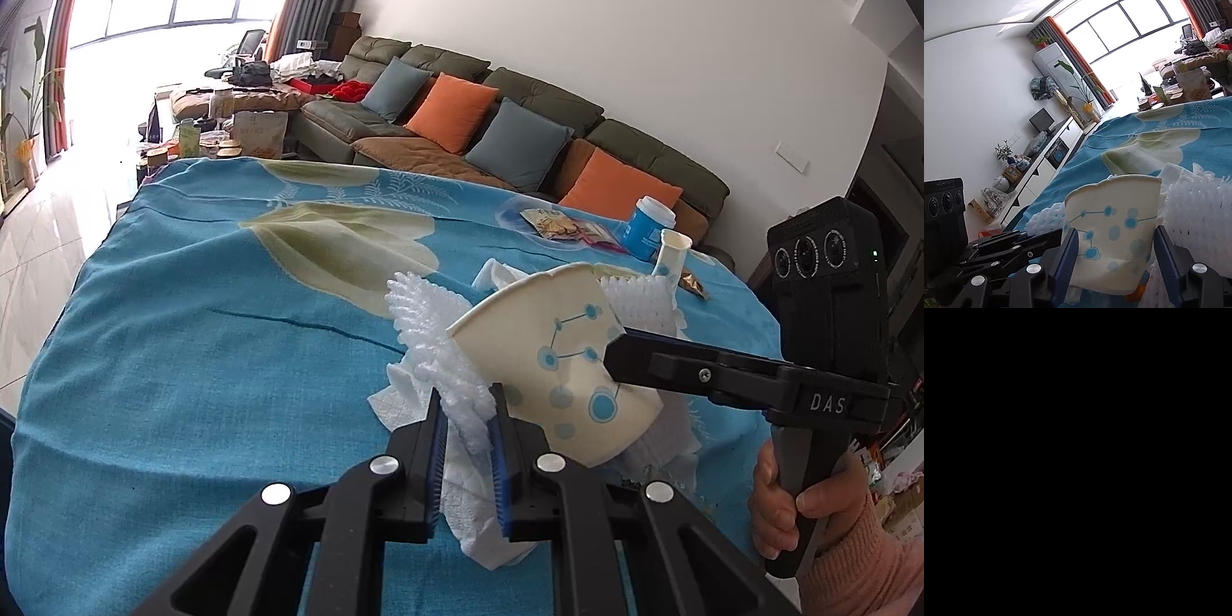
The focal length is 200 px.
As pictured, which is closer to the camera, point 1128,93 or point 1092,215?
point 1092,215

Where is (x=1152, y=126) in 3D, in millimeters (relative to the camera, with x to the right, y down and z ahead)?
(131, -52, 331)

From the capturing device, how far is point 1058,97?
3.239m

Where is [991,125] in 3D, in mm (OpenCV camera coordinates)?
(-1113, -388, 2305)

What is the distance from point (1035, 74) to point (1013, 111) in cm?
108.0

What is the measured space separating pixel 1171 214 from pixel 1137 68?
5073 mm

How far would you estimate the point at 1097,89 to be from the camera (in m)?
3.635

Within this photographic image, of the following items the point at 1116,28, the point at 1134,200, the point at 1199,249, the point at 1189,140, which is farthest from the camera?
the point at 1116,28

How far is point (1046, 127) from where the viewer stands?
2950mm

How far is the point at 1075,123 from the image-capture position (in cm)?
313.8

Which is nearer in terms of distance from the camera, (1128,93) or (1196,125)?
(1196,125)

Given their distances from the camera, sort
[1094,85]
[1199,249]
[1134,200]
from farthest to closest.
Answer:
[1094,85] > [1134,200] > [1199,249]

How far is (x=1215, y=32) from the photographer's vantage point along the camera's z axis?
1.829 m

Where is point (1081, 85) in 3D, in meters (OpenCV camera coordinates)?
(0.022, -1.251, 3.408)

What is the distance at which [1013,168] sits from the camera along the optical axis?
2.137m

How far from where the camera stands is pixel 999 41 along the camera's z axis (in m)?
2.849

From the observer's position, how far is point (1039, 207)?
1.158ft

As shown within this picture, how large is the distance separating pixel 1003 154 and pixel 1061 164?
0.750 meters

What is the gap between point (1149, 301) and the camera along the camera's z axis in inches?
3.26

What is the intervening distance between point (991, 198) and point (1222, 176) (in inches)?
78.44

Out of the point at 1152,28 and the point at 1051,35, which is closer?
the point at 1051,35

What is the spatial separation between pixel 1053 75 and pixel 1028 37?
1.272 m

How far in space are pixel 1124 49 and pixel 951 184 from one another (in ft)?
16.840
